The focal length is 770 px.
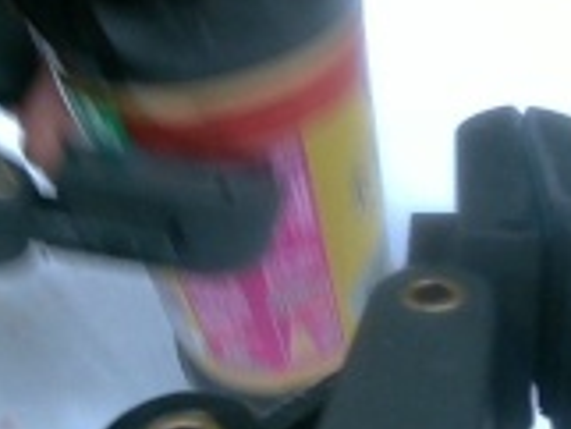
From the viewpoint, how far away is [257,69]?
134 mm

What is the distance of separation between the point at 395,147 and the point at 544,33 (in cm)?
10.4

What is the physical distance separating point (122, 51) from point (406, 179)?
18.1 centimetres

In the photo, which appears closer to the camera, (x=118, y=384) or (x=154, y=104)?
(x=154, y=104)

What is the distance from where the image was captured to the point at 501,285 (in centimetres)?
7.8

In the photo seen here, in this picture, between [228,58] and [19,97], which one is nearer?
[228,58]

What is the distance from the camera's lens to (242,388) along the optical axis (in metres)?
0.202

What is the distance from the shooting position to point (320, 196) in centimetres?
16.1

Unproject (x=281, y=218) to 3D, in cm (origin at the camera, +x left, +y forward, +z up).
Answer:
(0.0, 15.7, -0.1)

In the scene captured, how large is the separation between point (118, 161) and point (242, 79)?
27 millimetres

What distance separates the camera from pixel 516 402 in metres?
0.079

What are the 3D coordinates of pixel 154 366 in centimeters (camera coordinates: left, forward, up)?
(3.9, 26.0, -4.7)

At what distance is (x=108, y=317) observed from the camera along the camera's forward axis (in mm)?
275

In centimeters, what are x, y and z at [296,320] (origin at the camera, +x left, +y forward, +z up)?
(-0.3, 18.3, -2.4)

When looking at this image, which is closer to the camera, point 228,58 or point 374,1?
point 228,58

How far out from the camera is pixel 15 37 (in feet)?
0.644

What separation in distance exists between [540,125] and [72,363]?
20.3cm

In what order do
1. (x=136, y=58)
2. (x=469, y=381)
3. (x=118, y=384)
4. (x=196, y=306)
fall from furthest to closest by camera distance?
(x=118, y=384) → (x=196, y=306) → (x=136, y=58) → (x=469, y=381)

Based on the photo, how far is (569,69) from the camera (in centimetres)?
32.7

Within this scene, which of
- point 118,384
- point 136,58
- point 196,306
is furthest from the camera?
point 118,384

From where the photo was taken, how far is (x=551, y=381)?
79mm

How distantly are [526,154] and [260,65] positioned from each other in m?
0.056

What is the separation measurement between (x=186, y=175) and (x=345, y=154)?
0.110 ft
